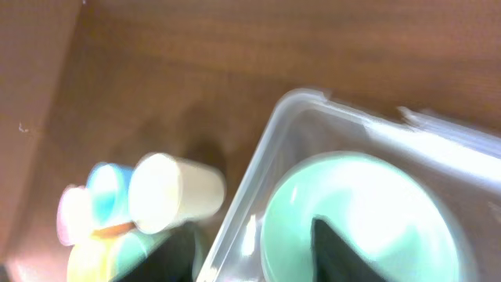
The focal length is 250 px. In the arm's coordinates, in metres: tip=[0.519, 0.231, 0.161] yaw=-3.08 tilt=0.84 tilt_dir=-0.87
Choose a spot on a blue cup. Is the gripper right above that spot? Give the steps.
Blue cup: at (108, 179)
Going straight down, the gripper lands at: (349, 211)
Error right in the picture ≈ -0.284 m
Error up in the picture ≈ 0.032 m
Picture right, in the arm's axes = (cos(yaw), sin(yaw)) = (cos(-3.08), sin(-3.08)) = (-0.998, -0.062)
Picture up, in the arm's axes = (-sin(yaw), cos(yaw)) = (0.062, -0.998)
Move = error right × picture right + error up × picture up = -0.284 × (-0.998, -0.062) + 0.032 × (0.062, -0.998) = (0.285, -0.014) m
New position = tip + move = (0.519, 0.231) + (0.285, -0.014) = (0.804, 0.217) m
Distance to move = √(0.285² + (-0.014)²) = 0.285 m
Lined up (within 0.02 m)? 0.285 ≥ 0.02, so no
